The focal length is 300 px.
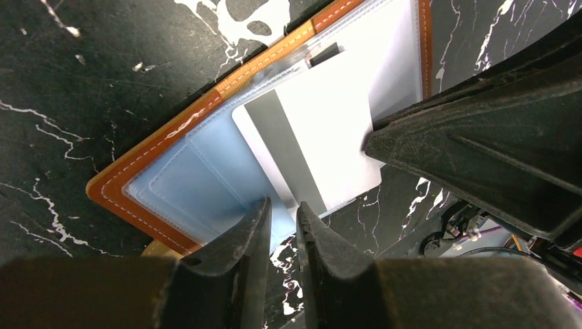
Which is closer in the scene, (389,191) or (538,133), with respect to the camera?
(538,133)

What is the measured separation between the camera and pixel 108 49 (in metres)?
0.085

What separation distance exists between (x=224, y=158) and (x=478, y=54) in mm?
177

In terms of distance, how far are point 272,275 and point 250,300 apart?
0.413 ft

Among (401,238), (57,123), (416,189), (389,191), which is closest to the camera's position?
(57,123)

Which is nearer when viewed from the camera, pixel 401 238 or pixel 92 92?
pixel 92 92

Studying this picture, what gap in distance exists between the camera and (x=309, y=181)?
0.486 feet

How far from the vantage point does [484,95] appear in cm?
11.1

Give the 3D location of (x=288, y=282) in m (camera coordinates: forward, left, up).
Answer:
(0.220, -0.002, -0.085)

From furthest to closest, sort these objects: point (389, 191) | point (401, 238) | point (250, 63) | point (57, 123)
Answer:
point (401, 238) > point (389, 191) > point (250, 63) > point (57, 123)

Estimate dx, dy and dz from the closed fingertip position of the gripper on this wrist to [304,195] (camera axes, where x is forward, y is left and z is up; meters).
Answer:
(0.005, -0.012, 0.003)

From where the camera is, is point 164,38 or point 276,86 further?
point 276,86

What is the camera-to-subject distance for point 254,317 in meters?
0.093

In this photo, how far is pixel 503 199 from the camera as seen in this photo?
0.125 metres

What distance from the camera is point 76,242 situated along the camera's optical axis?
11.2cm

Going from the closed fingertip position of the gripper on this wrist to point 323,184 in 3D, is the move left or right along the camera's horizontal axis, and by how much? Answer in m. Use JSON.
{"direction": "right", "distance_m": 0.022}

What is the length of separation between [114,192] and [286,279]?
0.474 feet

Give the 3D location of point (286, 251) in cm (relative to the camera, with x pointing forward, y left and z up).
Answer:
(19.5, -0.1, -5.5)

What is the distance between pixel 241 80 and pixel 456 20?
12.9 centimetres

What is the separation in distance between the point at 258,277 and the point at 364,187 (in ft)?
0.287

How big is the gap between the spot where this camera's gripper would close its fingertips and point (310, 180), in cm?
1.9

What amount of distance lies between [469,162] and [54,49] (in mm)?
149

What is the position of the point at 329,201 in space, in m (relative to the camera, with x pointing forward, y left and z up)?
(0.163, -0.024, -0.019)

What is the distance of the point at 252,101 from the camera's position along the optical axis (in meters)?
0.111

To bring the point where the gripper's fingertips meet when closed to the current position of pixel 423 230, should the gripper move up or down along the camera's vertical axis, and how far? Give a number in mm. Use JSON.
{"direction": "down", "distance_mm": 51}

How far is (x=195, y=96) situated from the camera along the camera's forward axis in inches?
4.18

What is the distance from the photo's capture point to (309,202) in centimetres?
15.9
